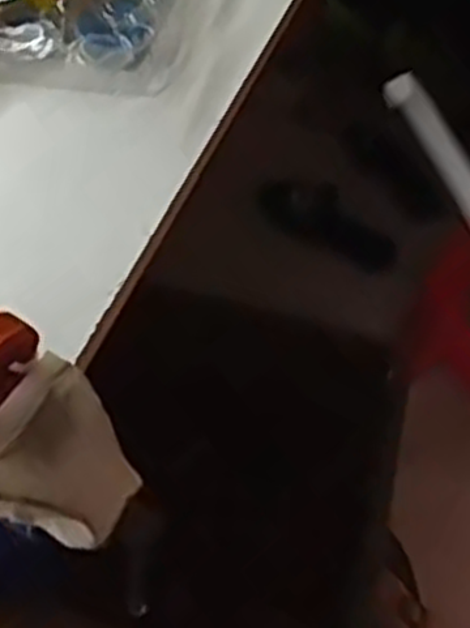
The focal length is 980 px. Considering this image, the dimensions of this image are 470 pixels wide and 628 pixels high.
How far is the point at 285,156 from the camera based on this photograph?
1.411 m

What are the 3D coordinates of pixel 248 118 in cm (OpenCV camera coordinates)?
(2.0, -28.3, 139.7)

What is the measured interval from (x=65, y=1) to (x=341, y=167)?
0.925 m

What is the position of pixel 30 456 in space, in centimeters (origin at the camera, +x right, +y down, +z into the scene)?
(-6.8, 4.6, 33.1)

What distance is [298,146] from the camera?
142.6 cm

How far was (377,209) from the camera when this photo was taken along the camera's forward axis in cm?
145.4

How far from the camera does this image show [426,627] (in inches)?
42.73

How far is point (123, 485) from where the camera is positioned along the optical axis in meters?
0.347

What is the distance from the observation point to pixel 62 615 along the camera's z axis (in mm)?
881

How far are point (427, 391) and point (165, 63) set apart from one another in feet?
2.794

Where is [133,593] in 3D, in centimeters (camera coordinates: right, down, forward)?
(-9.0, 24.2, 90.8)

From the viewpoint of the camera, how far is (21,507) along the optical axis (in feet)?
1.068

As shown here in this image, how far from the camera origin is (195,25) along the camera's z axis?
60.5 cm

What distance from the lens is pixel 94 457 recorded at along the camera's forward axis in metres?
0.342
